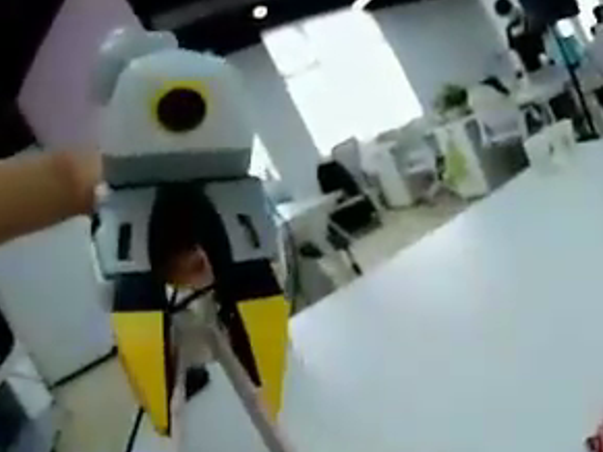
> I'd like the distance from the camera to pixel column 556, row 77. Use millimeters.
Approximately 3347 millimeters.
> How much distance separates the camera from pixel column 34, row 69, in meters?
Somewhere near 0.867 meters.
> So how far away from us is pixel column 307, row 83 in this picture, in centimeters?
I'd say 503.7 centimeters.
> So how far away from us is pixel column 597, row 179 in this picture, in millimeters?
I'd estimate 676 millimeters.
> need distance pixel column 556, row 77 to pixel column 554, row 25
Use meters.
Just about 0.492 meters.
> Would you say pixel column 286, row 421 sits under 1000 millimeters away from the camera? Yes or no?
Yes.
